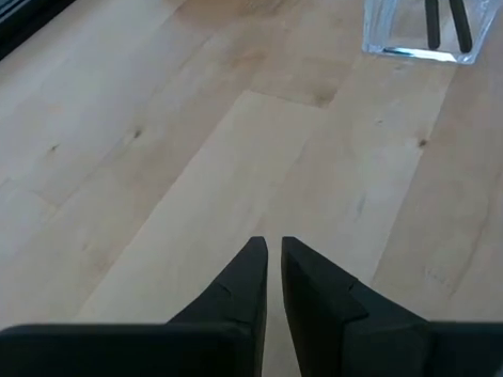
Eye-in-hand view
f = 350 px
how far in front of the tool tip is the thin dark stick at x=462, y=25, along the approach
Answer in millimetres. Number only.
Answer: 84
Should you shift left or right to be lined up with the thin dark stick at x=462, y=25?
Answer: right
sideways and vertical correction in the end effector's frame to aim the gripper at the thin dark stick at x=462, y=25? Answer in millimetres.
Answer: right by 98, up by 73
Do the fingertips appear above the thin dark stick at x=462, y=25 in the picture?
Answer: no
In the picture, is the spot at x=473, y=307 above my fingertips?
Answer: no
